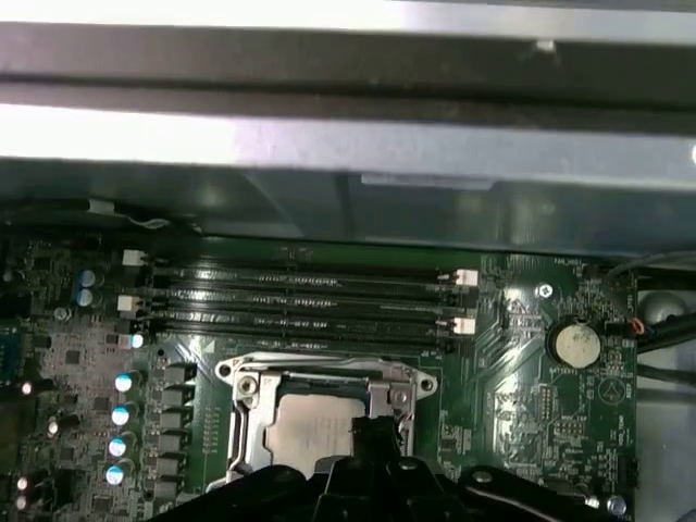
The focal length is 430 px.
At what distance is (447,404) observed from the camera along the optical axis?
0.198 meters

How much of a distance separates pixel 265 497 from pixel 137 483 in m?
0.139

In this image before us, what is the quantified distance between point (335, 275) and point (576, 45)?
156 millimetres

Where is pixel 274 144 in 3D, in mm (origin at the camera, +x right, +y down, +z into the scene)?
(-9, -16, 55)

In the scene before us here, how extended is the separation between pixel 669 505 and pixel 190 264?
255 mm

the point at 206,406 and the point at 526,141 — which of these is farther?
the point at 206,406

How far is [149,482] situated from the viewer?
19.9 centimetres

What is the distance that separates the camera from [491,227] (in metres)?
0.151

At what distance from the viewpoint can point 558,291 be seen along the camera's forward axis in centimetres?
20.0

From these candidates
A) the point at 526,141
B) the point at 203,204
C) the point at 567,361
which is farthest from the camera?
the point at 567,361

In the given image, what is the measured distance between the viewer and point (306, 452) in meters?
0.190

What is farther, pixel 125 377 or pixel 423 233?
pixel 125 377

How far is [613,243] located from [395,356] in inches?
3.98

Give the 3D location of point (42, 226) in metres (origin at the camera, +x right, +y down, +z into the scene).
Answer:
(-0.139, -0.018, 0.196)

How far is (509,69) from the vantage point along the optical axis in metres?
0.053

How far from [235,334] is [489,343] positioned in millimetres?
119

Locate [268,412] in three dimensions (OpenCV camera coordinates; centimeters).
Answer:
(-3.5, 6.6, 19.4)

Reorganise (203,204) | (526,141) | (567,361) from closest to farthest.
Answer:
(526,141) < (203,204) < (567,361)

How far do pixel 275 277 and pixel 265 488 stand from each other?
4.51 inches

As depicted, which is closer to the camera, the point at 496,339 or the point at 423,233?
the point at 423,233

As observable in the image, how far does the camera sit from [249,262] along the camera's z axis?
205 millimetres

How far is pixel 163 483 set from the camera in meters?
0.193

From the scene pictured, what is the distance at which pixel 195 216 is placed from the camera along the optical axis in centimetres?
17.7
